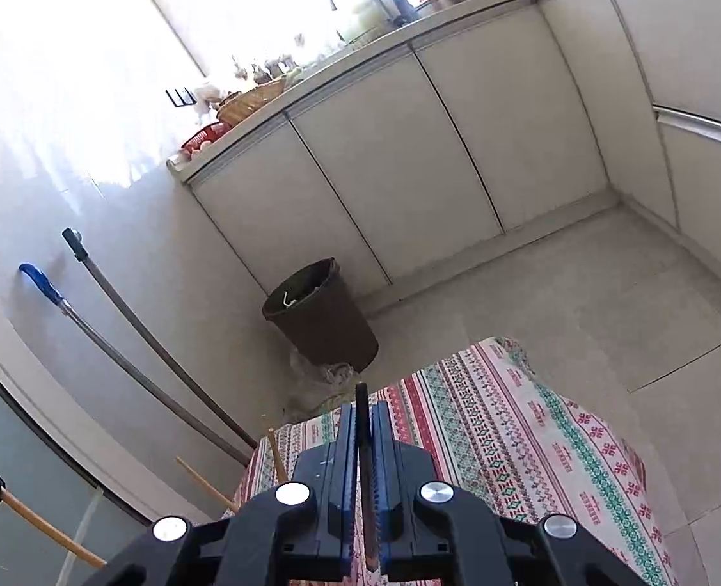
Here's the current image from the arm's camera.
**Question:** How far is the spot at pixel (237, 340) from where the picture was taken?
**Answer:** 1103 mm

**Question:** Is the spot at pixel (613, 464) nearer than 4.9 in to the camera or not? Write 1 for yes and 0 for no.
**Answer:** 0

